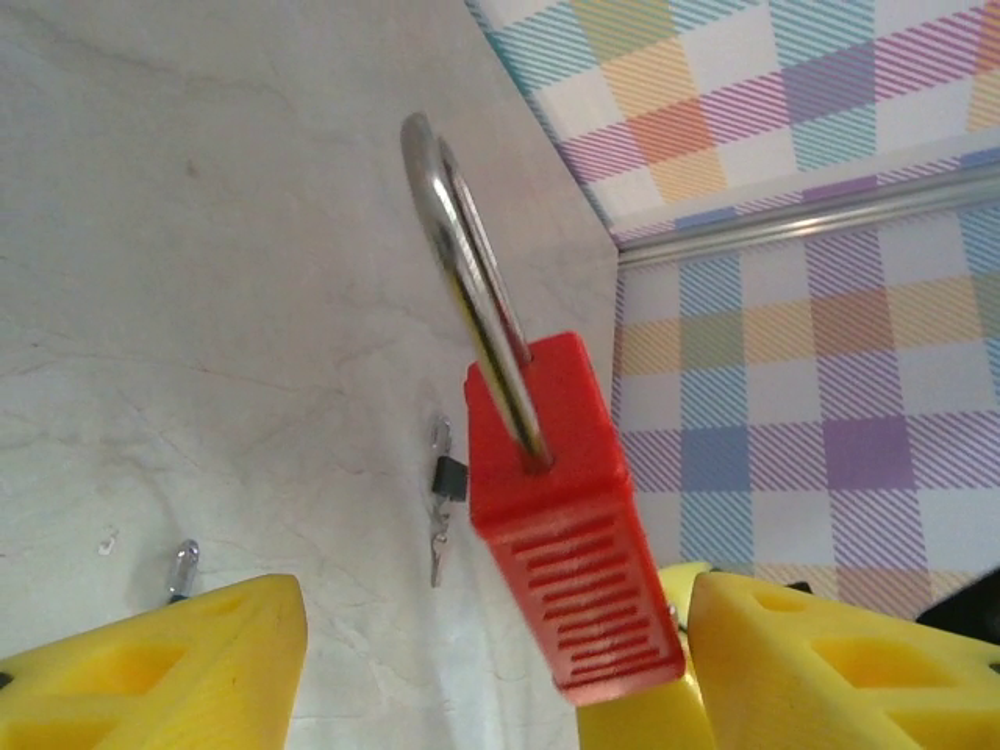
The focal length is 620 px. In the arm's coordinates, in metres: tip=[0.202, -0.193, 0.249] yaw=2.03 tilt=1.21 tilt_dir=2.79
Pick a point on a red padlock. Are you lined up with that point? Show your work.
Red padlock: pixel (550, 483)
Where the gripper would land if lowered vertically: (496, 609)
Error right in the picture: about -0.018 m (as if seen from straight overhead; perspective puts the point's pixel right of the landing spot)
Error up in the picture: about 0.017 m
Picture right, in the arm's axes = (cos(yaw), sin(yaw)) = (cos(2.03), sin(2.03)) = (-0.443, 0.896)
Picture up, in the arm's axes = (-sin(yaw), cos(yaw)) = (-0.896, -0.443)
Move = error right * picture right + error up * picture up = -0.018 * (-0.443, 0.896) + 0.017 * (-0.896, -0.443) = (-0.007, -0.024) m
New position = tip + move = (0.202, -0.193) + (-0.007, -0.024) = (0.195, -0.217) m
Distance to move = sqrt((-0.007)^2 + (-0.024)^2) = 0.025 m
Lined up (within 0.02 m)? 0.025 >= 0.02, so no
